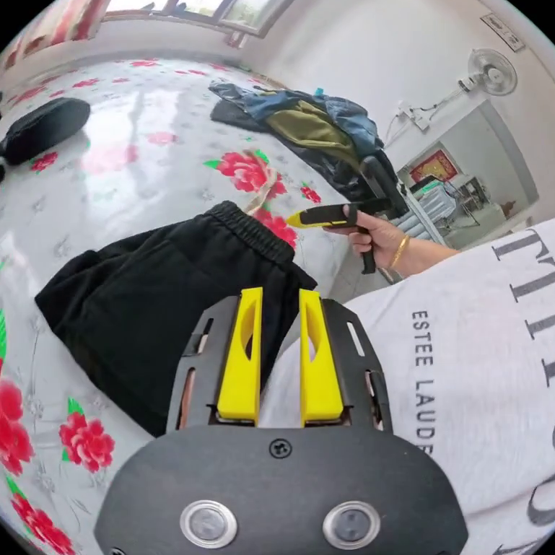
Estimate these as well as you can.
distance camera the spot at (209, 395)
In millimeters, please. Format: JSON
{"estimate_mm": 63}

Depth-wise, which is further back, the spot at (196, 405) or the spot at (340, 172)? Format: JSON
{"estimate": "spot at (340, 172)"}

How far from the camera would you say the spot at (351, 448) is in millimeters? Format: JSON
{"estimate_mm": 41}

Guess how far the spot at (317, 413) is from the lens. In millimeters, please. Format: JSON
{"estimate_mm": 59}

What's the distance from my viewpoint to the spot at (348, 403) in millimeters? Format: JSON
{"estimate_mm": 60}

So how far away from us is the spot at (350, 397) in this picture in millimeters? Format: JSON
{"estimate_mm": 63}

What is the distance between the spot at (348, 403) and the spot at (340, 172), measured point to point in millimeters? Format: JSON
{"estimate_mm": 1099}

